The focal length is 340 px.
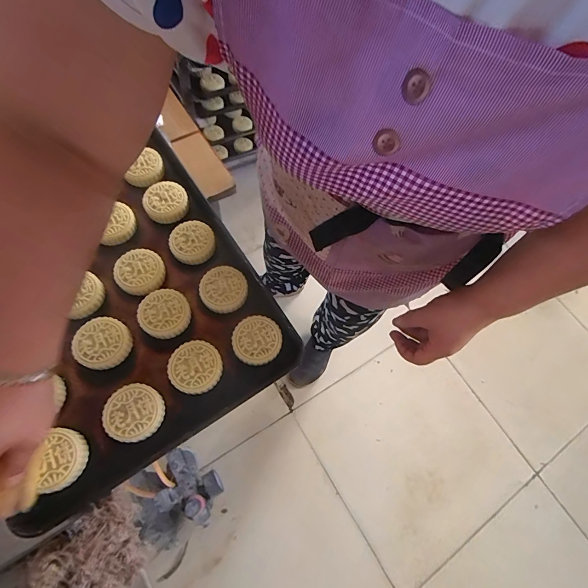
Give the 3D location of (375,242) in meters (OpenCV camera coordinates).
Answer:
(0.103, -0.065, 0.431)

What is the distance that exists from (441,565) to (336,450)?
1.387ft

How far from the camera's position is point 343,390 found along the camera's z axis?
1.18 meters

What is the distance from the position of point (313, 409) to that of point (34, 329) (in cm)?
97.5

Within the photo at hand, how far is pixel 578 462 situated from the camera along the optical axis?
3.856 ft

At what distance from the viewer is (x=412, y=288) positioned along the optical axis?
1.912 ft

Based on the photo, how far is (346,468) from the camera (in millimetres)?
1092

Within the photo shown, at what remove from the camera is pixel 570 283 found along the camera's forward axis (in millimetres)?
356

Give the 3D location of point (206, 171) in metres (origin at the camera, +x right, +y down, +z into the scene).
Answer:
(-0.215, -0.300, 0.838)

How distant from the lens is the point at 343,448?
111.7 centimetres

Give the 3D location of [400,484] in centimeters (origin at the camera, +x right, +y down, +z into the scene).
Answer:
(33.9, 60.7, 108.9)

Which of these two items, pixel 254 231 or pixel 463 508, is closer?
pixel 463 508

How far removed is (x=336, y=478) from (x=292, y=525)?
7.29 inches

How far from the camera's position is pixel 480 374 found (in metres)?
1.25

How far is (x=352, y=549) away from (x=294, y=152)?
3.784 feet

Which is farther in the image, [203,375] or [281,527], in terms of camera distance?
[281,527]

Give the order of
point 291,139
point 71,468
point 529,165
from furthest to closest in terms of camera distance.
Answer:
point 71,468 → point 291,139 → point 529,165

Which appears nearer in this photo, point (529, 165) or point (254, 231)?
point (529, 165)

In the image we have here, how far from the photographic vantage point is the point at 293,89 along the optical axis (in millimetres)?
212

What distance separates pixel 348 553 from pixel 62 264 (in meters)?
1.12

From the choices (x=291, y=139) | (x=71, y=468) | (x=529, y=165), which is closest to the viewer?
(x=529, y=165)

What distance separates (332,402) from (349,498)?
286 millimetres

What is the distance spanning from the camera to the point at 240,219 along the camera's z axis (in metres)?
1.46
